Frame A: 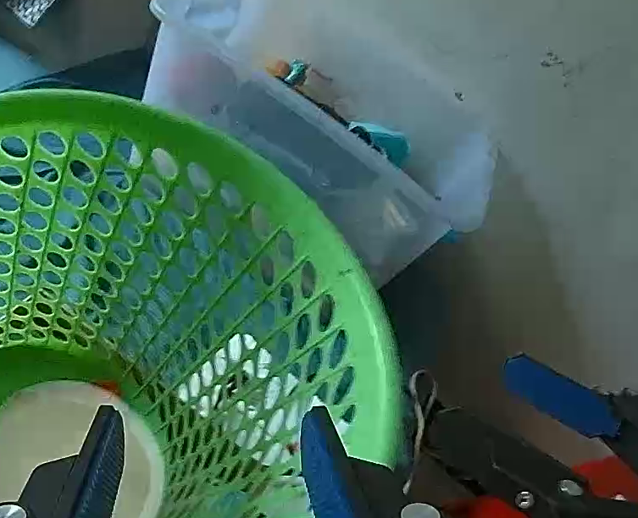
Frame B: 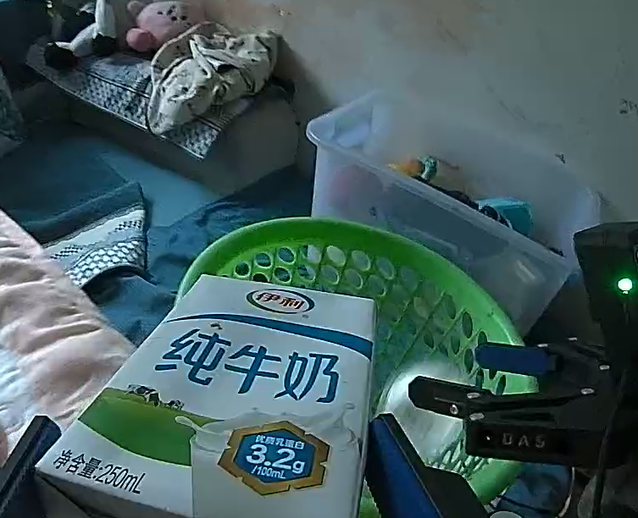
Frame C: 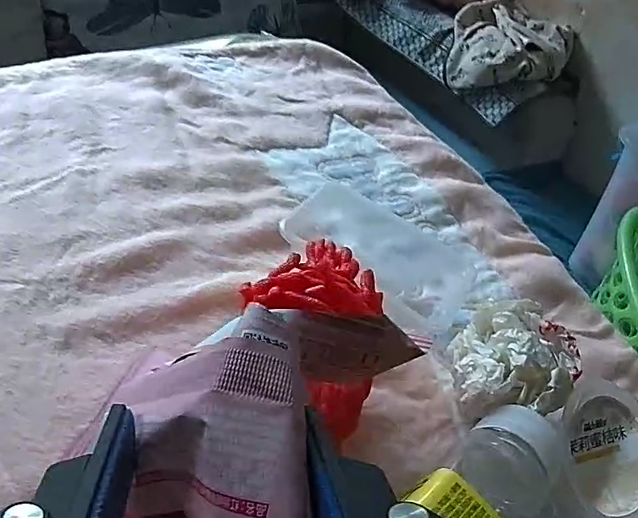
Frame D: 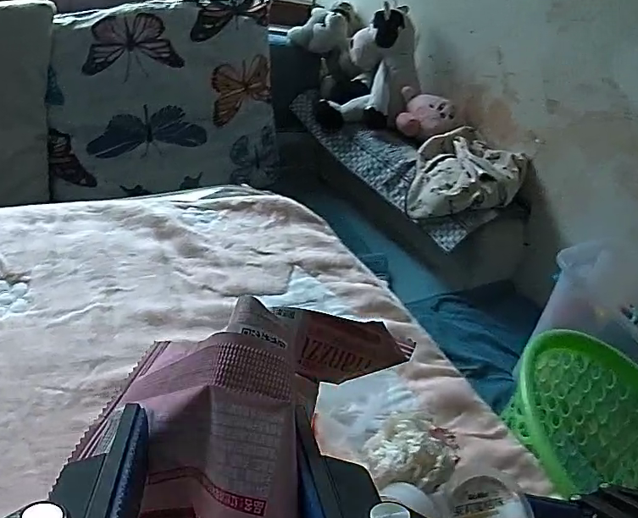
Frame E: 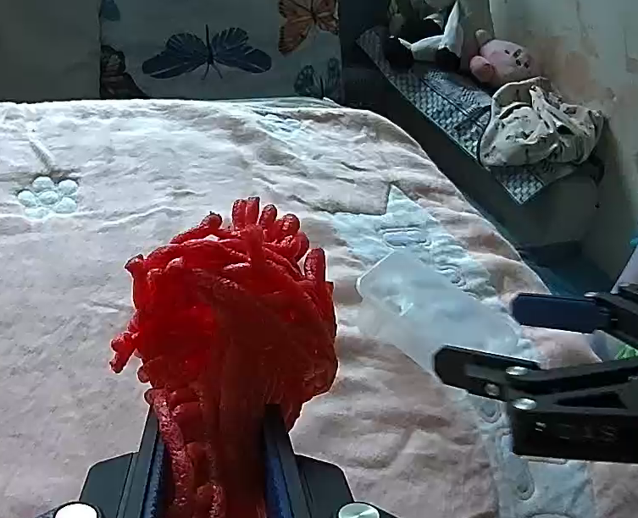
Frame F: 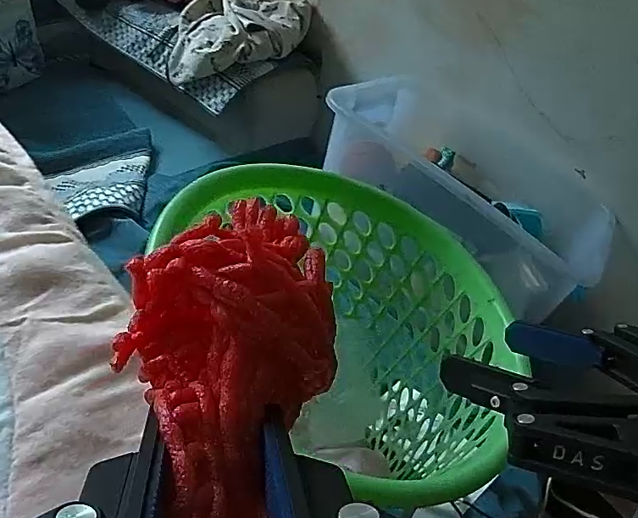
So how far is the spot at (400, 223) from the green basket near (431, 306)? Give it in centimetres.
7.4 cm

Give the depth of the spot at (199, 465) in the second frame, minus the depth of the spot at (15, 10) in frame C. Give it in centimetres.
-65.4 cm

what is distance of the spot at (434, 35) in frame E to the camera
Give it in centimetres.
120.3 cm

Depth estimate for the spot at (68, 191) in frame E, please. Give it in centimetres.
29.8 cm

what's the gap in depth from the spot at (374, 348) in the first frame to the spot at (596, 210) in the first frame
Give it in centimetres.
46.2 cm

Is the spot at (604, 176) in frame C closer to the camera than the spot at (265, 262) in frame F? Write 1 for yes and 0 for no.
0

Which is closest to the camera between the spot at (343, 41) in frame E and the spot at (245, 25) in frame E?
The spot at (245, 25) in frame E

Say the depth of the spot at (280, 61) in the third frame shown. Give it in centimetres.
41.9 cm

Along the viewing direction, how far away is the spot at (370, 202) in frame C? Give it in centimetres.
31.0 cm

